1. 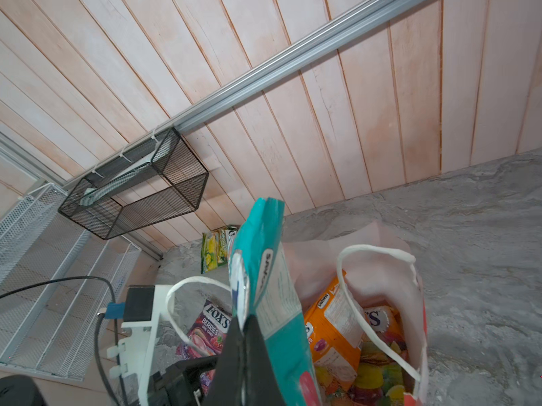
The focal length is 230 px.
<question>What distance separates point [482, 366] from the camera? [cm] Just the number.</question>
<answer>36.3</answer>
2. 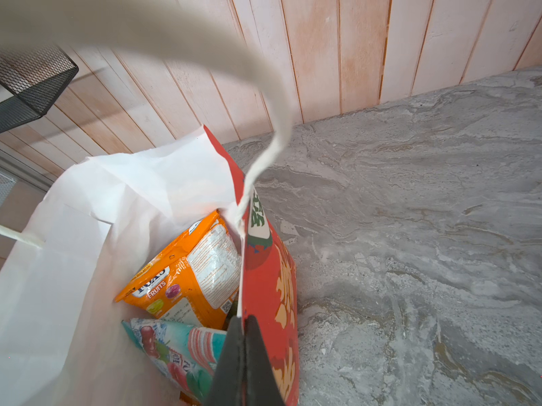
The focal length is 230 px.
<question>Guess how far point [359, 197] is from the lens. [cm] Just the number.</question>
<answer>37.3</answer>
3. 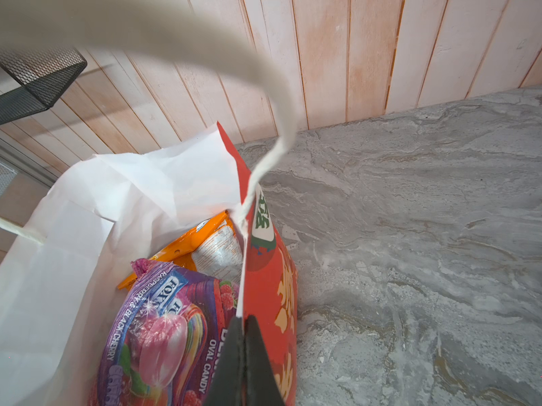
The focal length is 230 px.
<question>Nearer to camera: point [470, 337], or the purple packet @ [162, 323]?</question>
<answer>purple packet @ [162, 323]</answer>
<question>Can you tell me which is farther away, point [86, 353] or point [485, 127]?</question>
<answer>point [485, 127]</answer>
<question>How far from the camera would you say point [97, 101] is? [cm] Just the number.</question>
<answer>43.3</answer>
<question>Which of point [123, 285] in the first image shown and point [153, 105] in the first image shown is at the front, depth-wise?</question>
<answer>point [153, 105] in the first image shown</answer>
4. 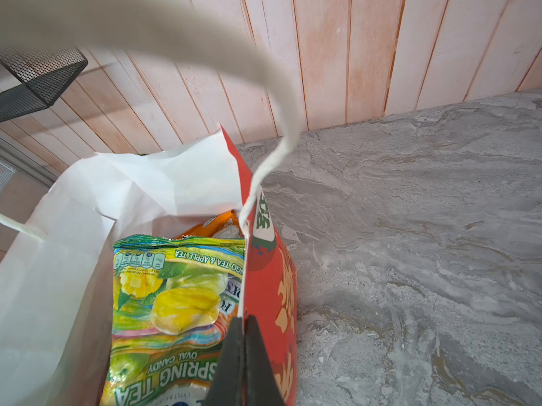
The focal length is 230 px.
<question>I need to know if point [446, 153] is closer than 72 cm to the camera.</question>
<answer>yep</answer>
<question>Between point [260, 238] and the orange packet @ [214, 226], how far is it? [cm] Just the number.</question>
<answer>12.4</answer>
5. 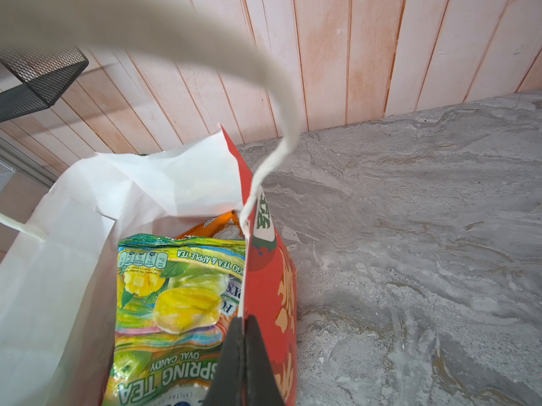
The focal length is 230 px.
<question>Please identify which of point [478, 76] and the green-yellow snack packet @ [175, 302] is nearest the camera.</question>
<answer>green-yellow snack packet @ [175, 302]</answer>
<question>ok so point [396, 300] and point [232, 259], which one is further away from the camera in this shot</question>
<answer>point [396, 300]</answer>
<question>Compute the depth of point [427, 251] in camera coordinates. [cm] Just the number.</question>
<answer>32.7</answer>
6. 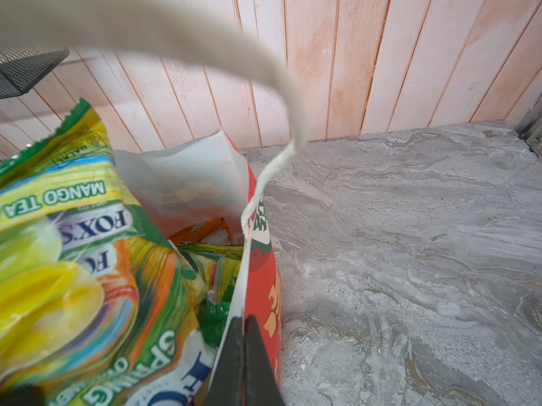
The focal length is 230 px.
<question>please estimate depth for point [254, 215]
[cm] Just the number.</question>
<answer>11.0</answer>
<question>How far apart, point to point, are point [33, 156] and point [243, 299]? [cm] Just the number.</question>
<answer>9.8</answer>
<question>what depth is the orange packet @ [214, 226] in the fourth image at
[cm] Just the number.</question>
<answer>22.8</answer>
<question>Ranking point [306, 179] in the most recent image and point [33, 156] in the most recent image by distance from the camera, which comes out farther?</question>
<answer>point [306, 179] in the most recent image</answer>
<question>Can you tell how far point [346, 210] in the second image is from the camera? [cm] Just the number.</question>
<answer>36.9</answer>
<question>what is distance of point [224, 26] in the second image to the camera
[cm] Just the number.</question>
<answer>33.7</answer>
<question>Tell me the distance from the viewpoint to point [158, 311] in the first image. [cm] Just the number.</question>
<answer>20.6</answer>
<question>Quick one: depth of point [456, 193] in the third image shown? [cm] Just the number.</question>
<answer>35.3</answer>
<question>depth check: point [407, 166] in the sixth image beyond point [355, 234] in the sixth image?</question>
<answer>yep</answer>
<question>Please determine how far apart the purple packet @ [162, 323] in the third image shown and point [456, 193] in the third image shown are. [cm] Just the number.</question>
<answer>40.0</answer>
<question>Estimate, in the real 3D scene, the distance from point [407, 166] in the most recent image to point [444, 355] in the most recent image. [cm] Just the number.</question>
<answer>27.0</answer>
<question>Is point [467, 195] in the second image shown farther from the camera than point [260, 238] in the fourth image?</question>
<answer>yep</answer>
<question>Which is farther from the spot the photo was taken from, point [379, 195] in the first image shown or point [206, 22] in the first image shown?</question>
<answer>point [379, 195] in the first image shown</answer>
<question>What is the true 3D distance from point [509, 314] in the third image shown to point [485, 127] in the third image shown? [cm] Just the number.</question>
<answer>25.9</answer>
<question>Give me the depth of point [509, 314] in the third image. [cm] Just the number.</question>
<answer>27.9</answer>
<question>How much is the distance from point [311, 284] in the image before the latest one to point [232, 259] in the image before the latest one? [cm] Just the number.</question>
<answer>19.3</answer>
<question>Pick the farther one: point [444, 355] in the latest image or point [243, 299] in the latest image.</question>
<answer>point [444, 355] in the latest image</answer>
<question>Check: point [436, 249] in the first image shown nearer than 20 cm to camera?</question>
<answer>nope</answer>
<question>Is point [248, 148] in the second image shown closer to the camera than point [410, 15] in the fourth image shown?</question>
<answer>nope</answer>
